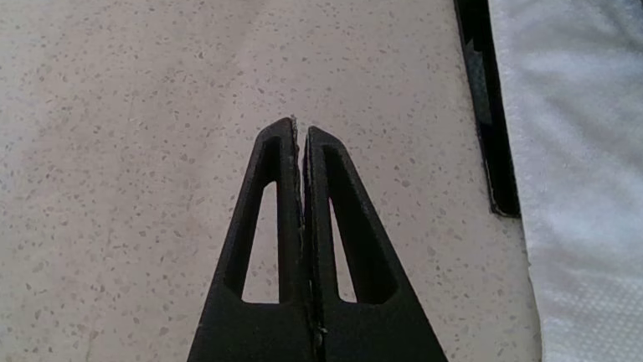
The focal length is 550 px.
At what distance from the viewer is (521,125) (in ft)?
1.01

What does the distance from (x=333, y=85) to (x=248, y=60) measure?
0.164 feet

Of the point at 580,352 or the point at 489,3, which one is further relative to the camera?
the point at 489,3

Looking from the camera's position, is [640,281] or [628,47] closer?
[640,281]

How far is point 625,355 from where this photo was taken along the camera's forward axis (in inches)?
10.41

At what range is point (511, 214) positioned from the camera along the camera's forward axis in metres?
0.29

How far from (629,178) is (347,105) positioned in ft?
0.48

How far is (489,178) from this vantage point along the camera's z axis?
294mm

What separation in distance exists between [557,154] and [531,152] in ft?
0.04

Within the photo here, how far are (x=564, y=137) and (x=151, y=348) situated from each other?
0.769ft

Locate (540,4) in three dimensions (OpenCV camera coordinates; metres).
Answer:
(0.132, -0.108, 0.351)

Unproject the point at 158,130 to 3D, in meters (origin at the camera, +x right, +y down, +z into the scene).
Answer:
(-0.085, -0.026, 0.274)

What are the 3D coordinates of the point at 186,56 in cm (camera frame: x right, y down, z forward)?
(-7.7, -7.0, 29.9)

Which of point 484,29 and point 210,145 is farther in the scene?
point 484,29

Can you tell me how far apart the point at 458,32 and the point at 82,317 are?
0.26m

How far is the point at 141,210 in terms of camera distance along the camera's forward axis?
9.96 inches

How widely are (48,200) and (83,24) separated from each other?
11.3 centimetres

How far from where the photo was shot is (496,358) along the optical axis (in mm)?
255

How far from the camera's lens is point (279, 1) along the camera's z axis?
32.8cm

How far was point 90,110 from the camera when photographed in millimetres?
273

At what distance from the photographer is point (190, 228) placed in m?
0.25
